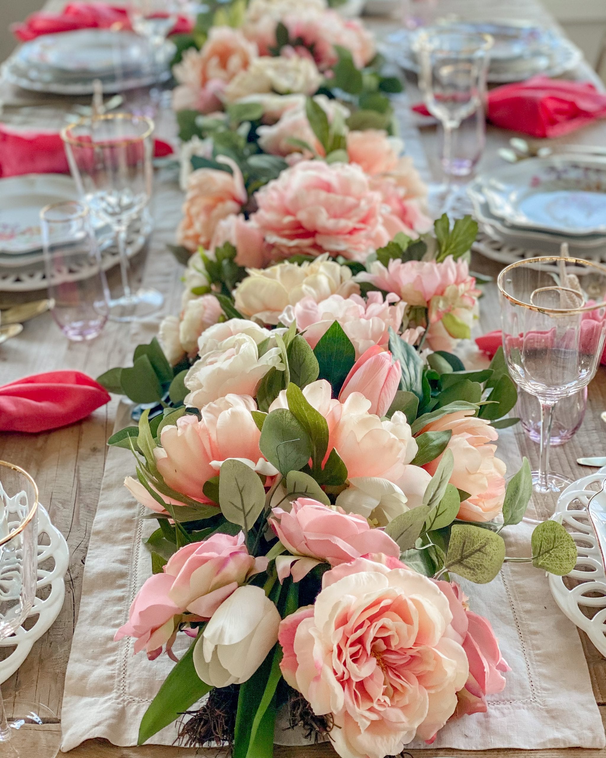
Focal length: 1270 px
> What does the green leaves with veins at (240,493) measure across? Don't use digits.
three centimetres
> What depth would a depth sensor at the camera report for the wine glass at (116,189)? Don't use digits.
one hundred thirty-five centimetres
> how wide the wine glass at (116,189) is? Don't use digits.
eight centimetres
> If you measured the green leaves with veins at (240,493) with a tape, what would you get along its longest side? Don't use digits.
five centimetres
> Bigger in real life: the glass stem at (544,446) or the wine glass at (116,189)?
the wine glass
